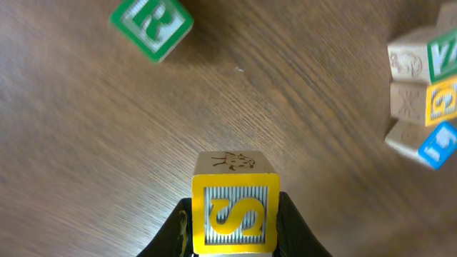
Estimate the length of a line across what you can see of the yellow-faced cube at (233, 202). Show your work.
Real size: about 3.0 cm
Opposite edges: (192, 202), (278, 202)
Size in the image = 278 - 192 = 86 px
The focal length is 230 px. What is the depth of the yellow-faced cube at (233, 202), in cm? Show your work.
Distance from the camera = focal length * real size / size in the image = 230 * 3.0 / 86 = 8.0 cm
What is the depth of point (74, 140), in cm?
15.5
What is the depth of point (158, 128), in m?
0.16
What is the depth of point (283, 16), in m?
0.16
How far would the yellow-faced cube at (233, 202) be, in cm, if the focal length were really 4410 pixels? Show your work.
Distance from the camera = focal length * real size / size in the image = 4410 * 3.0 / 86 = 153.8 cm
